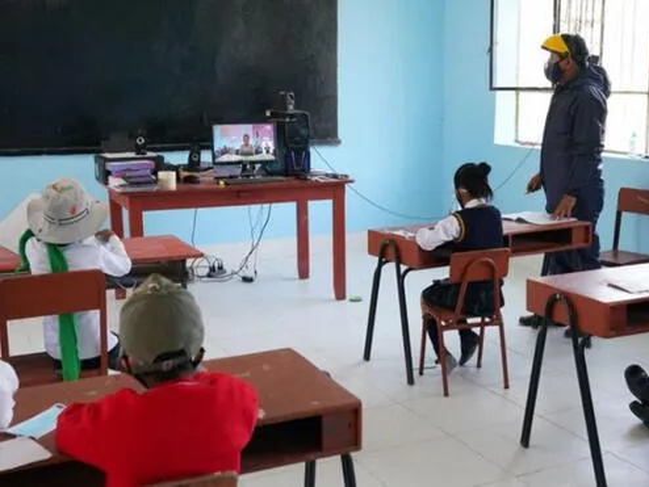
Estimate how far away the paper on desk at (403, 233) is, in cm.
422.3
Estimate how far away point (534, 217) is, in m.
4.559
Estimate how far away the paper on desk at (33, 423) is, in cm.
188.9
